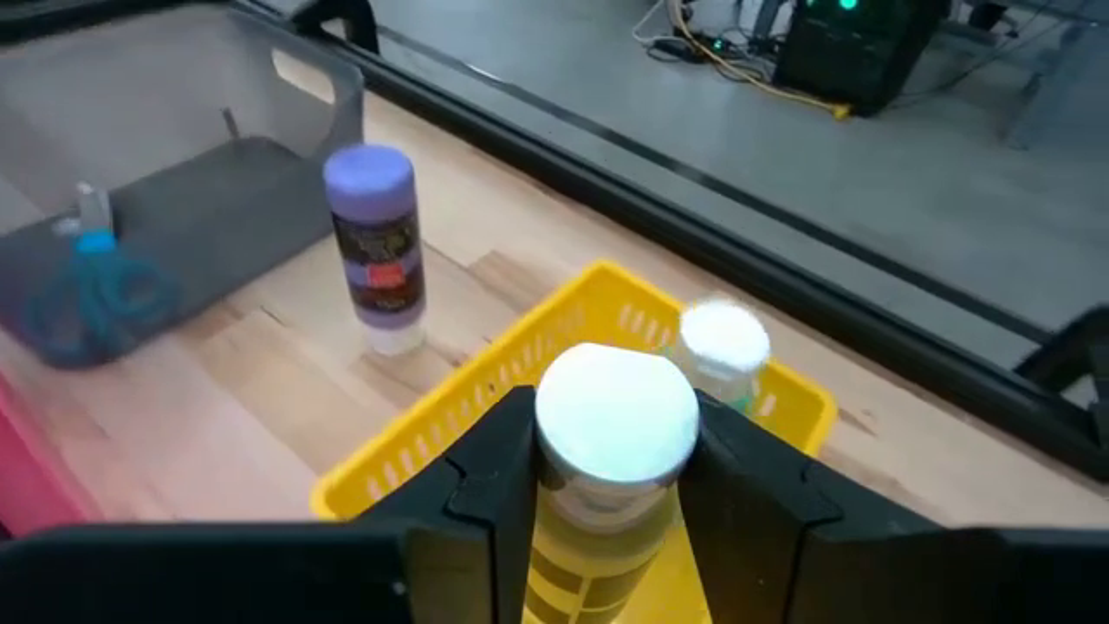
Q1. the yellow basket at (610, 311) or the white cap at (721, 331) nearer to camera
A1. The white cap

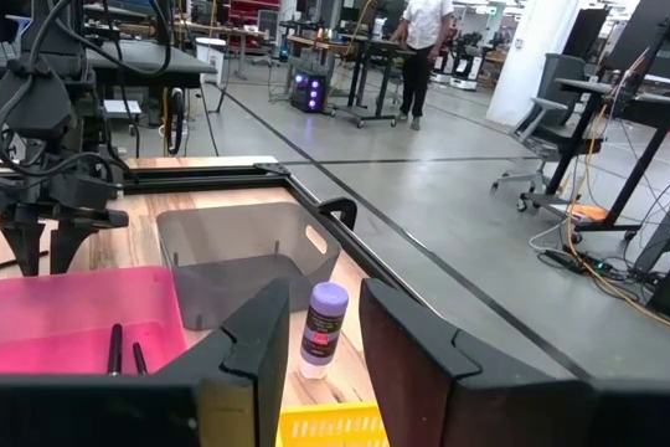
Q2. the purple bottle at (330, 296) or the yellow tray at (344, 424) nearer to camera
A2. The yellow tray

